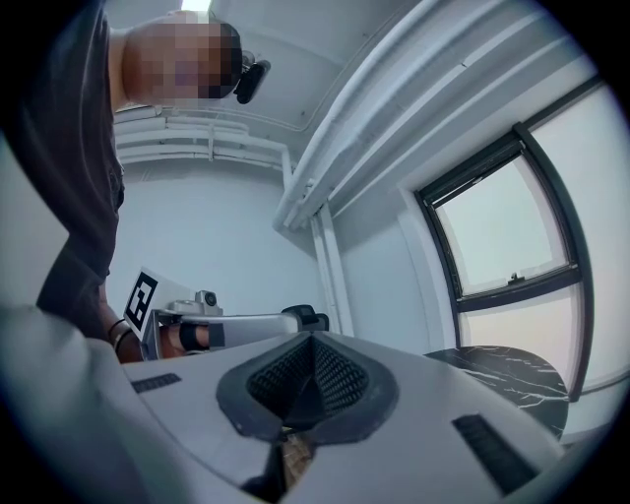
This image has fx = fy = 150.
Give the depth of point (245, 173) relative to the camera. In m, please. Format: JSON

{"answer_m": 1.59}

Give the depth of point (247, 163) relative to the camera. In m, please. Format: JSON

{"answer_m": 1.64}

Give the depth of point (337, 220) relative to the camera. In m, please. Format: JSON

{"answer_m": 1.46}

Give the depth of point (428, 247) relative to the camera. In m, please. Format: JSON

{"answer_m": 0.79}

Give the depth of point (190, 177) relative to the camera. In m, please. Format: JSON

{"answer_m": 1.23}

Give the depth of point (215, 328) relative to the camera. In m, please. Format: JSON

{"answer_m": 0.12}

